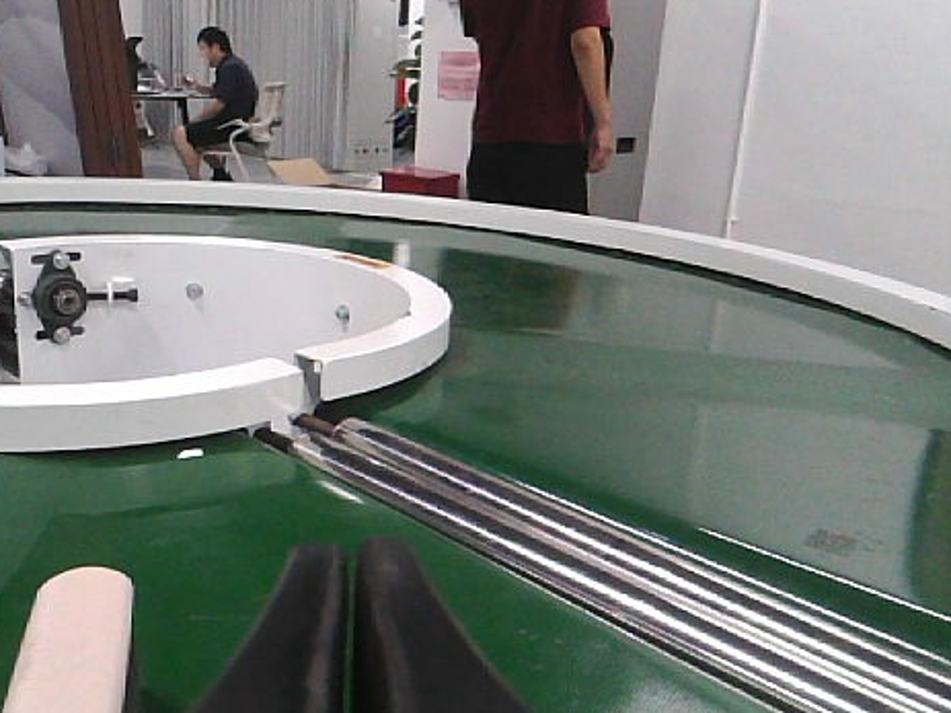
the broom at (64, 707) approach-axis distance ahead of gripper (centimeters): 16.3
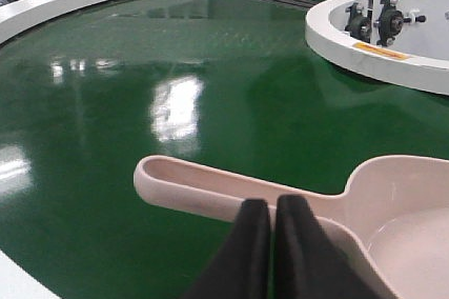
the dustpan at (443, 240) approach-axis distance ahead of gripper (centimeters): 21.2
